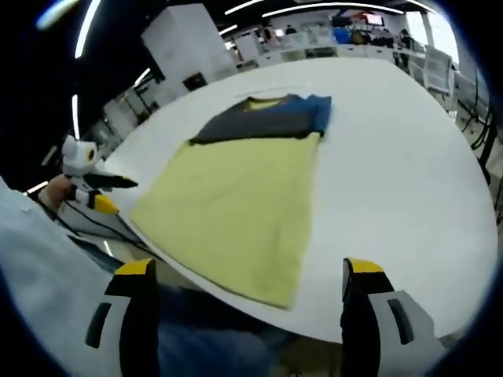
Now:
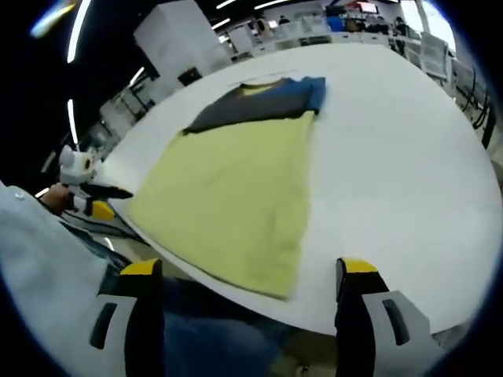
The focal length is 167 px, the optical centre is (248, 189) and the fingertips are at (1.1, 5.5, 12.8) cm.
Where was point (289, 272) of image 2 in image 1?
[292, 283]
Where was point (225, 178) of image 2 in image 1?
[232, 194]
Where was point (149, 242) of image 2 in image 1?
[155, 250]
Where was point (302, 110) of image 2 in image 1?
[308, 131]
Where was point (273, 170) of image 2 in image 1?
[279, 189]
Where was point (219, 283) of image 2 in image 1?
[226, 293]
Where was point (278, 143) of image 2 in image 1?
[284, 163]
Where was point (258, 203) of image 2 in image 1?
[263, 219]
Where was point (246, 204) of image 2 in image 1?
[252, 220]
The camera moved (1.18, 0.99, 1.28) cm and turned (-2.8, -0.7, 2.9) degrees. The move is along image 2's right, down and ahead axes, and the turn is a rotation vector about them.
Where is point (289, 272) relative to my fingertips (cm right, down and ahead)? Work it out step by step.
Same point in image 1: (292, 283)
Lens distortion: too large to triangulate
Depth by eye ≈ 12.1 cm
Right of the camera ≈ 3.3 cm
Down from the camera ≈ 6.8 cm
From the fingertips = (right, down, depth) - fingertips = (3.3, 6.8, 12.1) - (1.1, 5.5, 12.8) = (2.2, 1.3, -0.7) cm
If I closed now, would that point be between the fingertips? maybe
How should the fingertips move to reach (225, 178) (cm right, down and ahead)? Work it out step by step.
Same point in image 1: (232, 194)
Lens distortion: small
Corrected for the turn = (232, 194) rotated by (2.8, 0.7, -2.9) degrees = (234, 187)
Shift in x = 234 - 225 = 9 px, too small to triangulate
Depth by eye ≈ 22.4 cm
Right of the camera = (x - centre x) · depth / focal length = (225 - 248) · 22.4 / 167 = -3.1 cm
Down from the camera = (y - centre y) · depth / focal length = (178 - 189) · 22.4 / 167 = -1.5 cm
From the fingertips = (right, down, depth) - fingertips = (-3.1, -1.5, 22.4) - (1.1, 5.5, 12.8) = (-4.2, -7.0, 9.6) cm
If I closed now, would that point be between the fingertips? no
